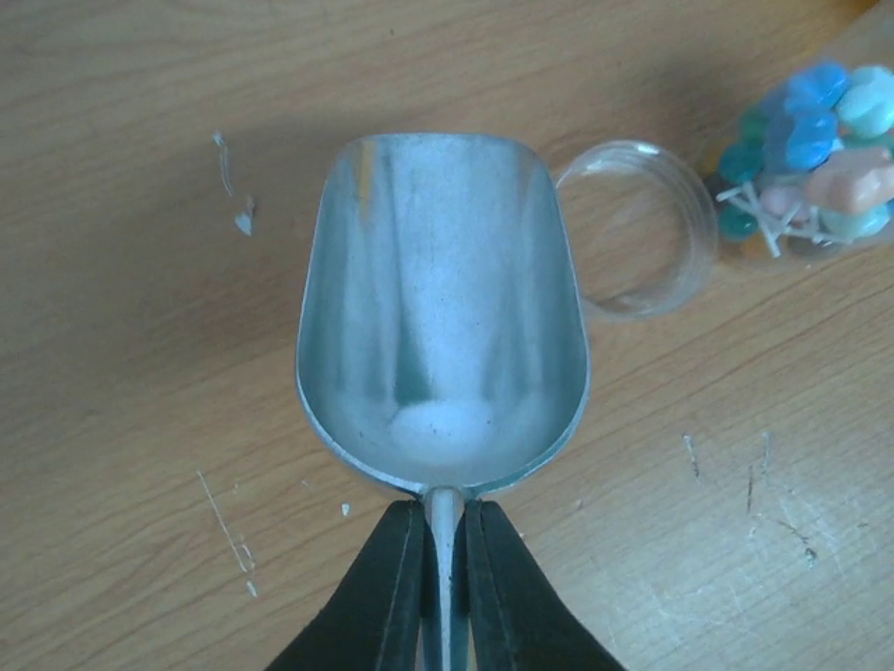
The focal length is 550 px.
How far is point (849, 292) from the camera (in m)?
0.219
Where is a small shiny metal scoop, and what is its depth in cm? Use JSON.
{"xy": [444, 352], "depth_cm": 11.1}
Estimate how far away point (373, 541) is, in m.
0.076
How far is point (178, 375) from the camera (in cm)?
18.8
